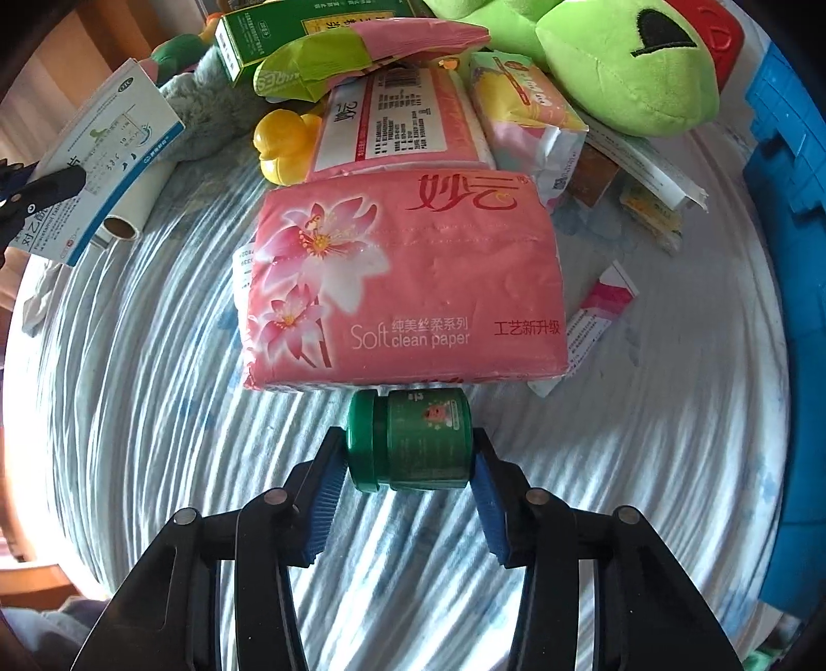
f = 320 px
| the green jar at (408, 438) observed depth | 107 millimeters |
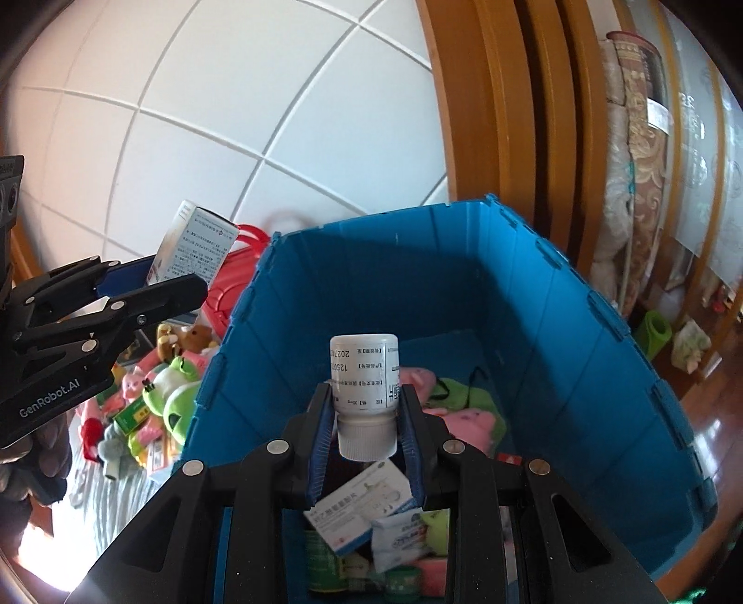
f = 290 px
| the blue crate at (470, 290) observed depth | 544 millimeters |
